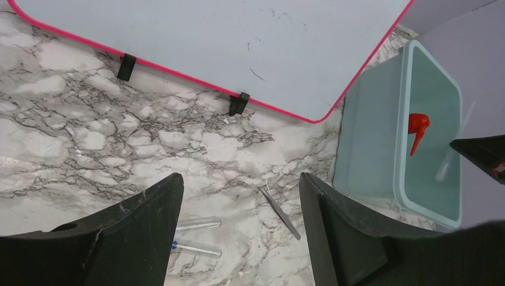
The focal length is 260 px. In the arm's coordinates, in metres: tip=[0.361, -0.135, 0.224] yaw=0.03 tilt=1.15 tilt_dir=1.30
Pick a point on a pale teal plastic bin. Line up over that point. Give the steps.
Pale teal plastic bin: at (405, 86)
Where the gripper would land: (155, 187)
Gap right in the picture: about 0.332 m
Gap up in the picture: about 0.157 m
Picture right, in the arm's axes = (cos(yaw), sin(yaw)) = (cos(0.03), sin(0.03)) = (1.000, 0.030)
Picture up, in the arm's axes = (-sin(yaw), cos(yaw)) = (-0.030, 1.000)
Move = gap right * picture right + gap up * picture up = 0.332 * (1.000, 0.030) + 0.157 * (-0.030, 1.000) = (0.327, 0.167) m
Goal = tip + move = (0.361, -0.135) + (0.327, 0.167) = (0.688, 0.032) m
Distance to move = sqrt(0.327^2 + 0.167^2) = 0.367 m
Lined up to begin with (within 0.02 m)? 0.367 >= 0.02, so no
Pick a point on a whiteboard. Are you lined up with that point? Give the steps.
Whiteboard: at (283, 50)
Where the gripper would land: (155, 187)
Gap right in the picture: about 0.127 m
Gap up in the picture: about 0.177 m
Picture right, in the arm's axes = (cos(yaw), sin(yaw)) = (cos(0.03), sin(0.03)) = (1.000, 0.030)
Picture up, in the arm's axes = (-sin(yaw), cos(yaw)) = (-0.030, 1.000)
Move = gap right * picture right + gap up * picture up = 0.127 * (1.000, 0.030) + 0.177 * (-0.030, 1.000) = (0.122, 0.181) m
Goal = tip + move = (0.361, -0.135) + (0.122, 0.181) = (0.483, 0.046) m
Distance to move = sqrt(0.122^2 + 0.181^2) = 0.218 m
Lined up (within 0.02 m)? 0.218 >= 0.02, so no
